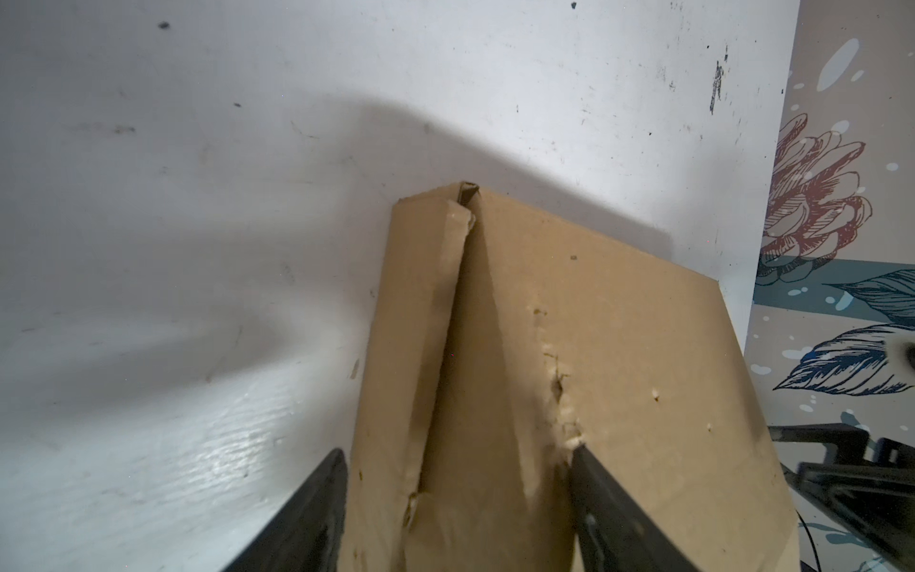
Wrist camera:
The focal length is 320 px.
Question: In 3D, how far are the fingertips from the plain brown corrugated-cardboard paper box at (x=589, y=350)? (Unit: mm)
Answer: 66

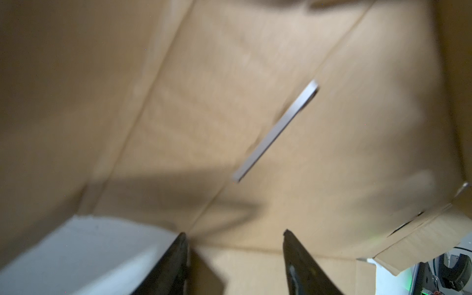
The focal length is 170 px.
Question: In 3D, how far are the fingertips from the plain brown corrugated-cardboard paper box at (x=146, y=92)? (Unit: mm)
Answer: 83

